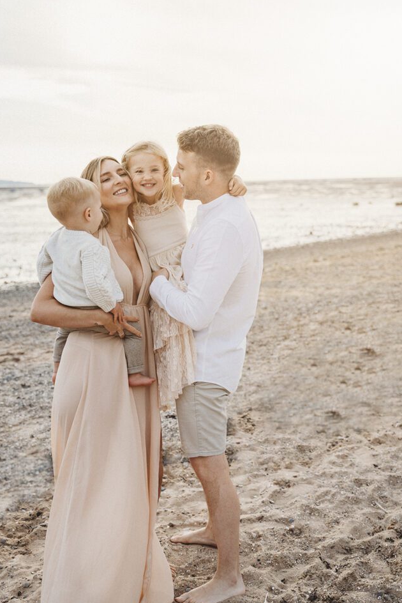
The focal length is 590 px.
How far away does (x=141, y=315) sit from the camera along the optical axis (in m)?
2.88

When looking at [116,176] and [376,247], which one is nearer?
[116,176]

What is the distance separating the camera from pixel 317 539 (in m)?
3.49

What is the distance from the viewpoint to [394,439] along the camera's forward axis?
474cm

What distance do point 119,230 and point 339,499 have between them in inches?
90.9

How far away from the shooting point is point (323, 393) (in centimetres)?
579

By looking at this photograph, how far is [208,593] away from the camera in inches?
117

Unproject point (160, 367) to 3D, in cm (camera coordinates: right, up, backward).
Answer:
(-20, -33, -292)

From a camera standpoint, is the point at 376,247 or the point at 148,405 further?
the point at 376,247

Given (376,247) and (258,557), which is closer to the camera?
(258,557)

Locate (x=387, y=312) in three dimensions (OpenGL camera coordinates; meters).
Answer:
(2.68, -0.15, -8.50)

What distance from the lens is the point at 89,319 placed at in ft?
8.74

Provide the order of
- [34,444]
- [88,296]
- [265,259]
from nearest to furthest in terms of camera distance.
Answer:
[88,296] → [34,444] → [265,259]

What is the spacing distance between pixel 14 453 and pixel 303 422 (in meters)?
2.42

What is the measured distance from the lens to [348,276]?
11537 mm

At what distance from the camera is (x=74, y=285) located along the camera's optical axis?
8.75ft

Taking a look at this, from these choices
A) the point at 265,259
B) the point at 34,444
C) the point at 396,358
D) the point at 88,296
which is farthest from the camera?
the point at 265,259

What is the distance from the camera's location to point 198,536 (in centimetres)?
354

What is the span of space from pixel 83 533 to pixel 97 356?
0.78 meters

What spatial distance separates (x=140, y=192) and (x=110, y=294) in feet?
2.24

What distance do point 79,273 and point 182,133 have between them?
82 centimetres

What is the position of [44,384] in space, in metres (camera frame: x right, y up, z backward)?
(-1.62, -0.86, -6.14)

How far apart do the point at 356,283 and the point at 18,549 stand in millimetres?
8507
